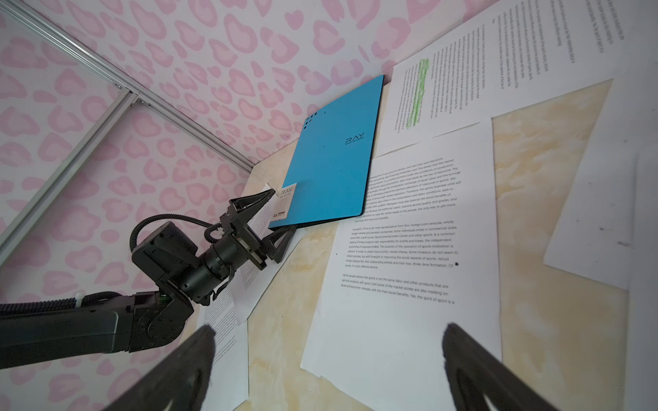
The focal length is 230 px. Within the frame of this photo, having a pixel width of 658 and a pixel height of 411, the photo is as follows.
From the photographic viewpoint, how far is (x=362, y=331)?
0.257 meters

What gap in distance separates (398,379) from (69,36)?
99.2 centimetres

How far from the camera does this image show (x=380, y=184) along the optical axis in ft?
1.129

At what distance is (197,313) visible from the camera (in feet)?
1.994

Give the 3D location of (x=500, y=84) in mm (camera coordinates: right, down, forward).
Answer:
(208, -136, 275)

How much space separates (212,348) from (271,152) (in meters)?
0.767

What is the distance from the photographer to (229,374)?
15.50 inches

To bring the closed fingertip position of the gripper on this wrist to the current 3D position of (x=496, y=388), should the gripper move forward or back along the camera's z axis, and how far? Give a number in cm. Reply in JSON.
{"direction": "back", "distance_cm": 3.0}

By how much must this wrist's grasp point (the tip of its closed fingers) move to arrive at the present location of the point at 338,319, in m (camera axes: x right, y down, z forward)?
(0.016, 0.081, 0.192)

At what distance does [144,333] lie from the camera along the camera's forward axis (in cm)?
31.7

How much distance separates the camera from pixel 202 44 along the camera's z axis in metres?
0.529

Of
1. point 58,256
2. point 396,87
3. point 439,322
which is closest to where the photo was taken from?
point 439,322

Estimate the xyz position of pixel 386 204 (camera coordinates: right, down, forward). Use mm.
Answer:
(81, -2, 318)

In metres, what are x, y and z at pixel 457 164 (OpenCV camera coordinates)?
(0.152, -0.045, 0.268)

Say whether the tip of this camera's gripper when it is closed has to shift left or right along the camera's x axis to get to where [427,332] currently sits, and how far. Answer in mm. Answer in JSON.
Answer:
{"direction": "right", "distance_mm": 94}

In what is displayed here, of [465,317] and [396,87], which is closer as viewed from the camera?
[465,317]

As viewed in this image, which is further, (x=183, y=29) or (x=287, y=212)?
(x=183, y=29)

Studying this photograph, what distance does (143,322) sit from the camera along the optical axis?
0.316m

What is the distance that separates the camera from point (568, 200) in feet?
0.608

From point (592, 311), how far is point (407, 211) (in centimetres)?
16.6

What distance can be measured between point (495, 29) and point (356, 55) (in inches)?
9.15

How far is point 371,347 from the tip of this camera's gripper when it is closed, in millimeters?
179

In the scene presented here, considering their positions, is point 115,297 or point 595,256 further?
point 115,297

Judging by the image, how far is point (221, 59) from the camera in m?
0.550

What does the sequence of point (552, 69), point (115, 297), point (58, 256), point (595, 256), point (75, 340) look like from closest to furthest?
point (595, 256), point (552, 69), point (75, 340), point (115, 297), point (58, 256)

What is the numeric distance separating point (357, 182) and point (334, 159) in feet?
0.312

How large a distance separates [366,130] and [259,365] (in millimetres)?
405
